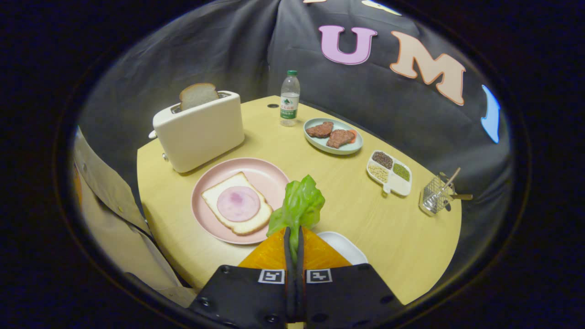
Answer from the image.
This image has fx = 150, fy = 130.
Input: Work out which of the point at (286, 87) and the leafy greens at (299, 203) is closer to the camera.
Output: leafy greens at (299, 203)
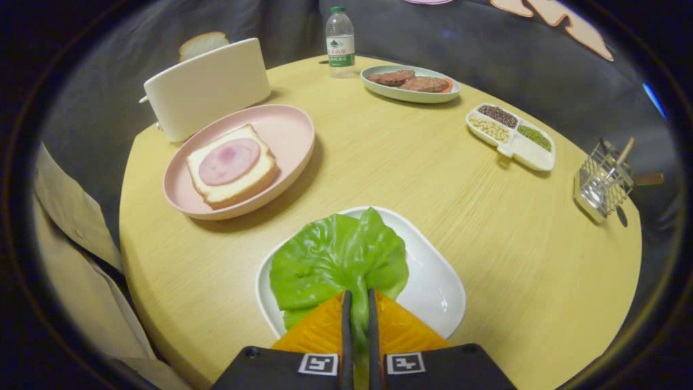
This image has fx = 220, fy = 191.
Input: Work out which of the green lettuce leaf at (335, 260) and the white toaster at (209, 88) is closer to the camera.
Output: green lettuce leaf
